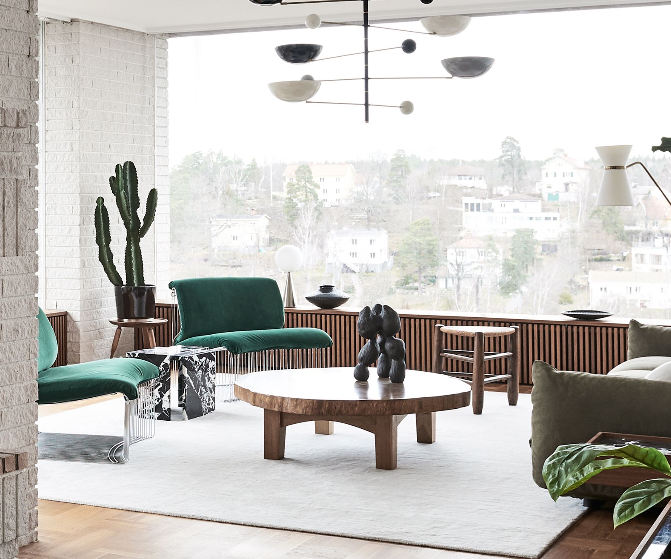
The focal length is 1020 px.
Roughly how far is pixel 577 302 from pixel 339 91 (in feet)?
8.19

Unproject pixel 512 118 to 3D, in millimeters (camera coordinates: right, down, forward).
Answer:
(1338, -1218, 7656)

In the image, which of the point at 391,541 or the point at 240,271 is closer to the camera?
the point at 391,541

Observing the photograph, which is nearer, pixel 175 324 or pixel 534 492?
pixel 534 492

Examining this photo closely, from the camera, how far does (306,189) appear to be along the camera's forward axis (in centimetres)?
836

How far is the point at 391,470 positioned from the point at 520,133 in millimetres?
3591

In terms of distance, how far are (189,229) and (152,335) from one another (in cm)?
131

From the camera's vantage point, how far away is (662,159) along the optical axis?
23.8ft

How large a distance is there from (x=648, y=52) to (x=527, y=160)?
116cm

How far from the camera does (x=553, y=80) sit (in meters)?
7.48

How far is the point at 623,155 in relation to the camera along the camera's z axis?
660 centimetres

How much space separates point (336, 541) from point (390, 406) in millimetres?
1075

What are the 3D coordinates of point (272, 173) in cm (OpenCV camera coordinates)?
(-52, -88, 846)

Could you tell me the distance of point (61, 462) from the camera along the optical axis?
5.14 m

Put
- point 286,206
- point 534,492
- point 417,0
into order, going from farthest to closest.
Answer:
1. point 286,206
2. point 417,0
3. point 534,492

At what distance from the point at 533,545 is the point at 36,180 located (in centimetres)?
231

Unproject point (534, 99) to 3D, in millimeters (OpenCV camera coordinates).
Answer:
(1486, -1348, 7557)

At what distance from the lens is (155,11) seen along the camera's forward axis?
297 inches

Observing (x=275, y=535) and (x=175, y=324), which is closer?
(x=275, y=535)

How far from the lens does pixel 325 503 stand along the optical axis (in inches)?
170

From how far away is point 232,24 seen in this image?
806cm

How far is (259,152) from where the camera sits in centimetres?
848

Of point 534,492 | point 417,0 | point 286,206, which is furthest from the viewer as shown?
point 286,206
